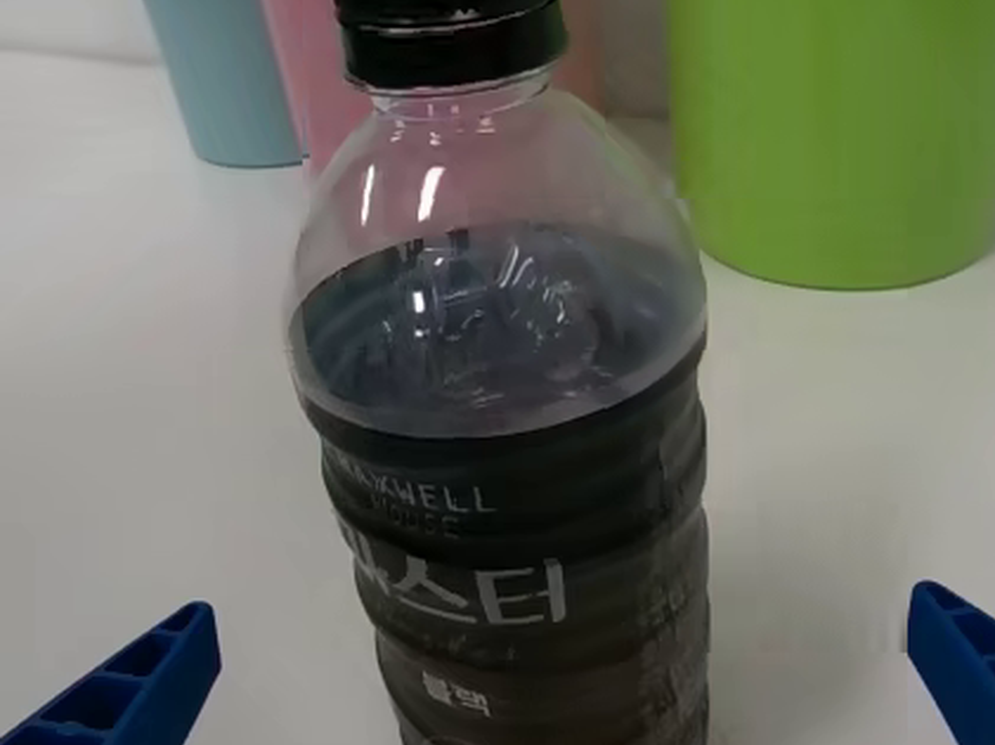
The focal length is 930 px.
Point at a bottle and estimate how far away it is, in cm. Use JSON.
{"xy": [495, 341], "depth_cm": 12.5}
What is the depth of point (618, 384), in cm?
13.1
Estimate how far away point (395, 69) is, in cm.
11.9
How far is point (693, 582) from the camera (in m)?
0.171
